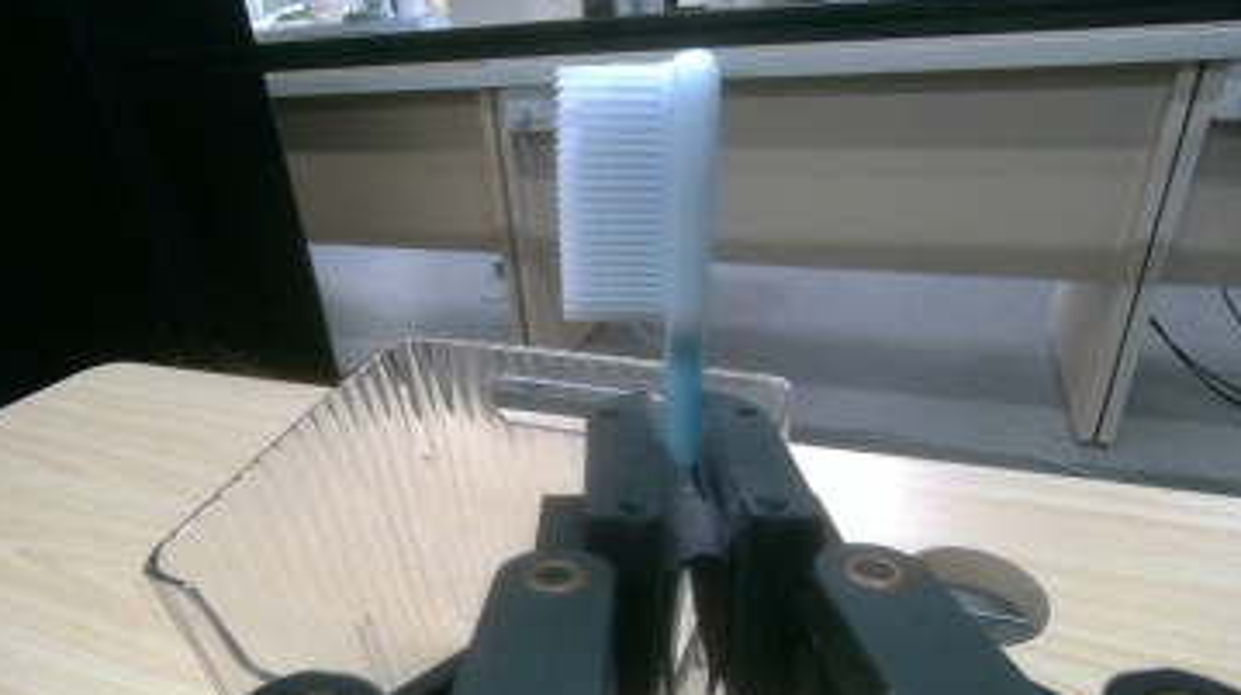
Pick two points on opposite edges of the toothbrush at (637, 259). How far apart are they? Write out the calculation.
Actual span: about 1.9 cm
Endpoints: (561, 259), (710, 259)
Span in pixels = 710 - 561 = 149 px
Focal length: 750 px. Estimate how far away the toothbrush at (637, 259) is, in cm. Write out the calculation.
Distance from the camera = focal length * actual span / span in pixels = 750 * 1.9 / 149 = 9.6 cm
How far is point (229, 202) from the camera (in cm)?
124.9
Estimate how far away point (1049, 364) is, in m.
1.69
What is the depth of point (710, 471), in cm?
9.4
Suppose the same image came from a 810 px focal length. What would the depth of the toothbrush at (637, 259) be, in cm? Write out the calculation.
Distance from the camera = focal length * actual span / span in pixels = 810 * 1.9 / 149 = 10.3 cm
